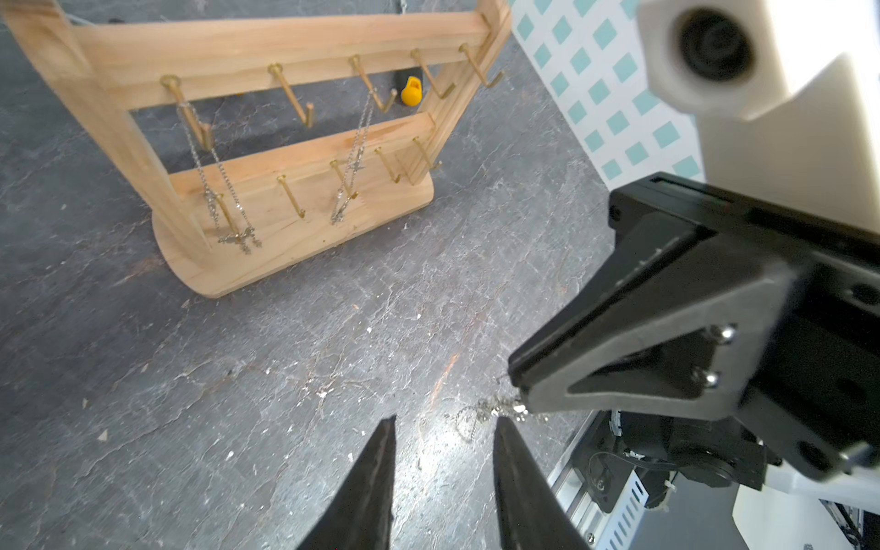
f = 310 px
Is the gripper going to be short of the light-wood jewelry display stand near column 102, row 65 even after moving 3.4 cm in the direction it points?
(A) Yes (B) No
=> A
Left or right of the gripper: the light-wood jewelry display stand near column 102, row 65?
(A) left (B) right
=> A
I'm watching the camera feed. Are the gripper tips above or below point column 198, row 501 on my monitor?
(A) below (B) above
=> B
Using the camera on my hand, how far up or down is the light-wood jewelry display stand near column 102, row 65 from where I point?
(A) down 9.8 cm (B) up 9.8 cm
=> B
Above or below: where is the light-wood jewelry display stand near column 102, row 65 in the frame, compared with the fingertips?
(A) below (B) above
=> B
